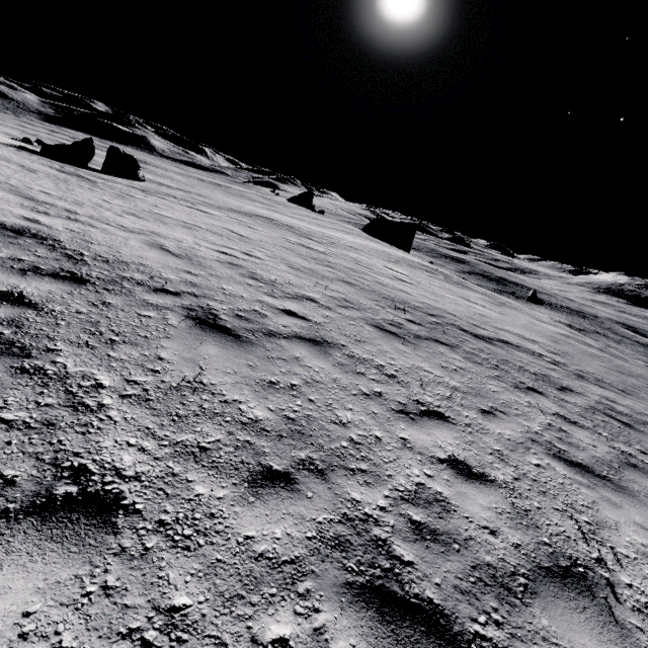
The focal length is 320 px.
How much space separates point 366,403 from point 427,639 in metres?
2.50

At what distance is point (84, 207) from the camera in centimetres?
955

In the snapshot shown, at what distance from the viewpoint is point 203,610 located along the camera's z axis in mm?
1806

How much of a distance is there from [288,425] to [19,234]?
6298 millimetres

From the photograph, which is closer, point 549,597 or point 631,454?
point 549,597

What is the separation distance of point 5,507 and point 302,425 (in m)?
2.31

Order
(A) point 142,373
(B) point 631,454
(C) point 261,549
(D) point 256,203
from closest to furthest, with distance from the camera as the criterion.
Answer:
(C) point 261,549
(A) point 142,373
(B) point 631,454
(D) point 256,203

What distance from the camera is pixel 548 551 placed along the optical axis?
302cm

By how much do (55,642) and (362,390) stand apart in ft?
12.0

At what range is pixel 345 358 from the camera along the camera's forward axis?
5449 mm

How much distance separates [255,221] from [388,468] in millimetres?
20345

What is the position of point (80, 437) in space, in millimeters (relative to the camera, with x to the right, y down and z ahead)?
(-1905, 891, 2535)

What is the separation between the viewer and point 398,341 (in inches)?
284

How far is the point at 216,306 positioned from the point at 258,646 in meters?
4.75

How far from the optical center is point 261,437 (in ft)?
10.4

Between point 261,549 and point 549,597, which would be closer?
point 261,549

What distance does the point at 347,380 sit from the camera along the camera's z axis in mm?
4793

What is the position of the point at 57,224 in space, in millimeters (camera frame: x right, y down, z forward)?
(-5893, -2203, 7156)

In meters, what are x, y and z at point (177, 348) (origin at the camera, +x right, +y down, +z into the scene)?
(-1.86, 0.32, 4.12)

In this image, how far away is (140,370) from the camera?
11.5 feet

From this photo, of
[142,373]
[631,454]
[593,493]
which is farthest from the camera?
[631,454]

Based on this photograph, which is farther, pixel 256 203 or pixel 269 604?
pixel 256 203

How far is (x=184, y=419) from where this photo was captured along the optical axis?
3070 mm
